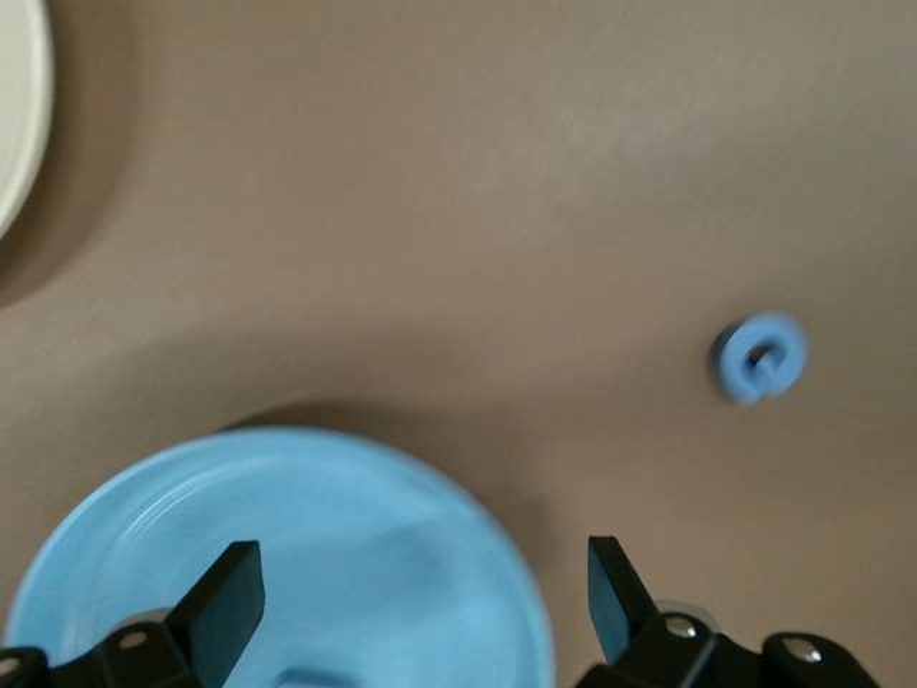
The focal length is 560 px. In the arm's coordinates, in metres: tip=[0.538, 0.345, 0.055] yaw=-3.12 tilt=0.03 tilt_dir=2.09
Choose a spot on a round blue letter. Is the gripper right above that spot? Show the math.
Round blue letter: pixel (761, 357)
Where the gripper would land: (429, 490)
Error right in the image ≈ 0.130 m
Error up in the image ≈ 0.045 m
Image right, in the arm's axes = (cos(yaw), sin(yaw)) = (cos(-3.12), sin(-3.12)) = (-1.000, -0.022)
Image up, in the arm's axes = (-sin(yaw), cos(yaw)) = (0.022, -1.000)
Move = error right × image right + error up × image up = 0.130 × (-1.000, -0.022) + 0.045 × (0.022, -1.000) = (-0.129, -0.048) m
Goal = tip + move = (0.538, 0.345) + (-0.129, -0.048) = (0.409, 0.297) m
Distance to move = √((-0.129)² + (-0.048)²) = 0.138 m
Lined up (within 0.02 m)? 0.138 ≥ 0.02, so no
